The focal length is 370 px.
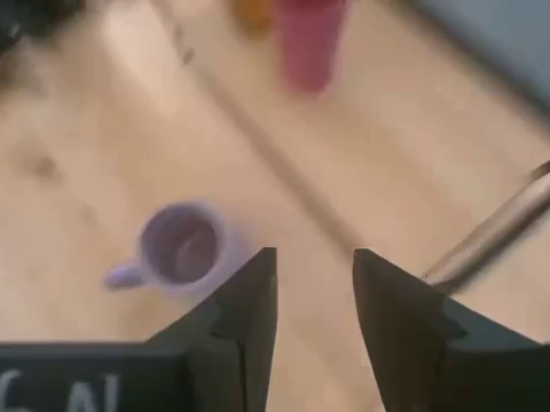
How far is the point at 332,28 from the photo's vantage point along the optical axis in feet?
1.057

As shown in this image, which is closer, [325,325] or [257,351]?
[257,351]

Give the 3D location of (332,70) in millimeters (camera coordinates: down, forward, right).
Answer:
(-148, 405, 64)

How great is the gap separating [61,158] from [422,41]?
18.90 inches

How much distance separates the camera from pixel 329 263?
0.420 metres

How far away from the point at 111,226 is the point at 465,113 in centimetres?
43.5

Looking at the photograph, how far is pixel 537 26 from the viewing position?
0.455 meters

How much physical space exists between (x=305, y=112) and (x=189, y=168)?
0.523ft

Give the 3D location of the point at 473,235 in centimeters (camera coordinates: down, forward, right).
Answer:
(3.0, 37.2, 20.3)

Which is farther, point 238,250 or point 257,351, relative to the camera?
point 238,250

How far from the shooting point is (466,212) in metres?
0.380

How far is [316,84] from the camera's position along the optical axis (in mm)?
408

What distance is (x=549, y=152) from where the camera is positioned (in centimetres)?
40.4

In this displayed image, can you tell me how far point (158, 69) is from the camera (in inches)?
20.33

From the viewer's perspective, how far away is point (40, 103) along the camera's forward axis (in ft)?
1.686

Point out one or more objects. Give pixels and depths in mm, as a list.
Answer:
- mug (186,245): 429 mm

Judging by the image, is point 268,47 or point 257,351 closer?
point 257,351

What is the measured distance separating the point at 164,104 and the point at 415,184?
0.334 m
